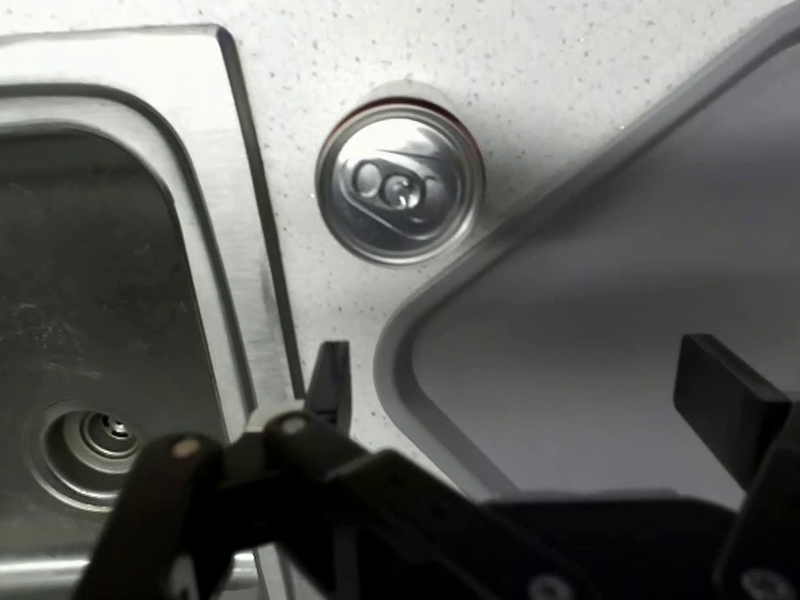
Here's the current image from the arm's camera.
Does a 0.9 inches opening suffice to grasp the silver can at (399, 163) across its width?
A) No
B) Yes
A
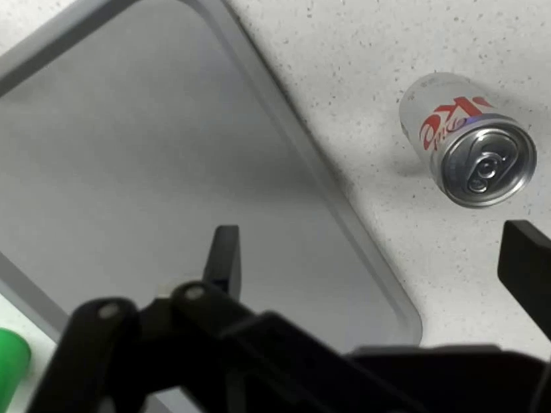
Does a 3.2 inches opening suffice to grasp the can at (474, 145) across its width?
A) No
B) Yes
B
